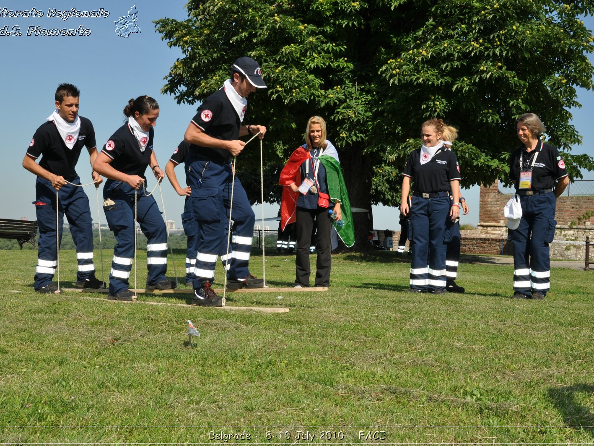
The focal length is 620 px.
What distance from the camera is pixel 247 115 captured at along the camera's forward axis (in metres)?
20.9

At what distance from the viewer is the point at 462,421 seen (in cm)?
304

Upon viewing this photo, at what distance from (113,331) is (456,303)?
3834mm

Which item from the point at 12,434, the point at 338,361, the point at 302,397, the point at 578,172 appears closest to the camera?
the point at 12,434

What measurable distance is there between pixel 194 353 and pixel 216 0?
57.6 feet

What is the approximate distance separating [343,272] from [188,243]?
627cm

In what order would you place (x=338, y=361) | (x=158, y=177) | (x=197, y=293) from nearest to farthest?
(x=338, y=361)
(x=197, y=293)
(x=158, y=177)

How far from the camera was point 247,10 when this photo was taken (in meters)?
19.7

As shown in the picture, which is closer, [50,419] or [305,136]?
[50,419]

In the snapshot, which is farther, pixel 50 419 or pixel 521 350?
pixel 521 350

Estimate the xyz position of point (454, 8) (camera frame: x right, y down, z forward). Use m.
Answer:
(4.51, -6.13, 17.85)

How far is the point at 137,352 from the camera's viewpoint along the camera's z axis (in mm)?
4181

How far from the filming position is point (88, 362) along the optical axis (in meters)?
3.95

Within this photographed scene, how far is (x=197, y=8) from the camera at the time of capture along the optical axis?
23426 millimetres

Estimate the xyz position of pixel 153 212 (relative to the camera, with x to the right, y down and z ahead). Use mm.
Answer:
(-1705, -129, 7400)

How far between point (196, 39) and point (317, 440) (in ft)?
63.4

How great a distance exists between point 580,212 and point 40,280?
30.7 metres

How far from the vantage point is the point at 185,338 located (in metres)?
4.62

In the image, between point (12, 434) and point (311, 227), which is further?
point (311, 227)

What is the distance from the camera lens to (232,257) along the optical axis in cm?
775

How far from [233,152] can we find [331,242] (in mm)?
2639

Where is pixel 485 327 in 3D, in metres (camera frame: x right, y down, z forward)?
(1.60, 0.89, 5.29)

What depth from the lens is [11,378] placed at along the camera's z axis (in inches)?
140
